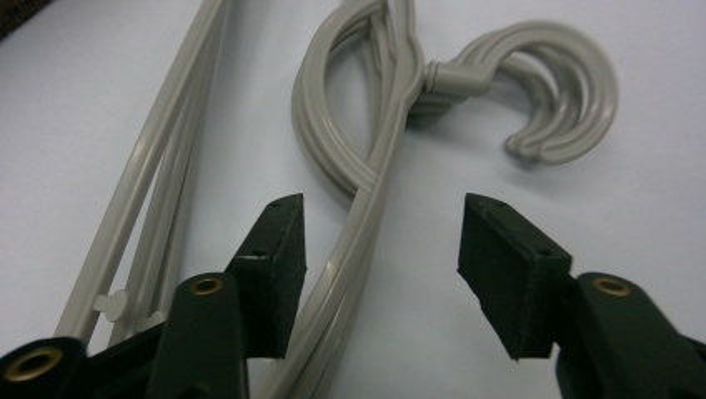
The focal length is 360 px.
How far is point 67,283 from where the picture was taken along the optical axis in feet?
0.506

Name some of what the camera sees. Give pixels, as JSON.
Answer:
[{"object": "hangers", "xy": [378, 167]}]

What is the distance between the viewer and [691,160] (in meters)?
0.176

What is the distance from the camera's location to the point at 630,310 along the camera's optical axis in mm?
60

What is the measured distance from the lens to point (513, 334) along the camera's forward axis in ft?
0.250

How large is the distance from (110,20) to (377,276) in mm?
231

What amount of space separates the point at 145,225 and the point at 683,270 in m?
0.232

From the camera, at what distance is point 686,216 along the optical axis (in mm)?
164

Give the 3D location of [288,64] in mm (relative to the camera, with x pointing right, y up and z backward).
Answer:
(-36, 78, -208)

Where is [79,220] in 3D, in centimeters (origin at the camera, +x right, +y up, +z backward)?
(-12.7, -1.0, -16.7)

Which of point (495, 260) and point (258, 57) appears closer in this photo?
point (495, 260)

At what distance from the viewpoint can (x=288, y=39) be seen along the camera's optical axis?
21.6 centimetres

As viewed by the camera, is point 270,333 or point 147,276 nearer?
point 270,333

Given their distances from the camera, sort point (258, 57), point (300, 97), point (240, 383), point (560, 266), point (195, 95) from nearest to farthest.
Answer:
1. point (240, 383)
2. point (560, 266)
3. point (300, 97)
4. point (195, 95)
5. point (258, 57)

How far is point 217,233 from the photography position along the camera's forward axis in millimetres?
163

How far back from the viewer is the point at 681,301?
0.148 meters

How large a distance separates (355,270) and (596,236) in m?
0.113

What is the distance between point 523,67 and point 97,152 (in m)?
0.226
